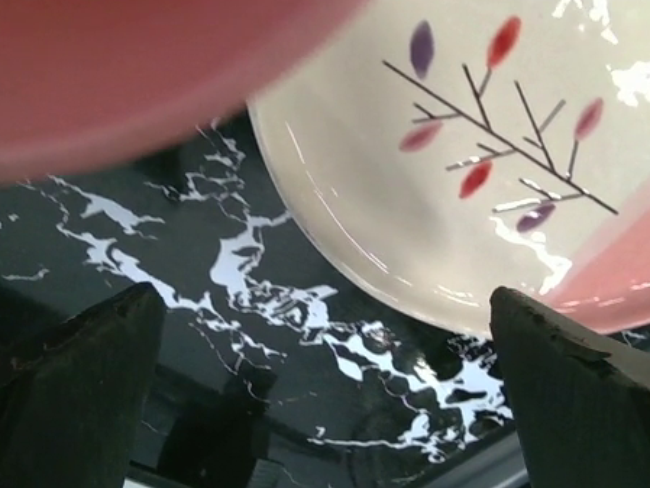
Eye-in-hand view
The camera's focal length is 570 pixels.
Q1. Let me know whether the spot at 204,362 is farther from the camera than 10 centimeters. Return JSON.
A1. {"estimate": true}

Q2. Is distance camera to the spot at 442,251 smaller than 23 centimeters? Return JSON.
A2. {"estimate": true}

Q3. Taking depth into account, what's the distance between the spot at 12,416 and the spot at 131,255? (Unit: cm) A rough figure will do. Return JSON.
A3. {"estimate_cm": 10}

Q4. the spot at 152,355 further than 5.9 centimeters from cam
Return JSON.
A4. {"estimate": true}

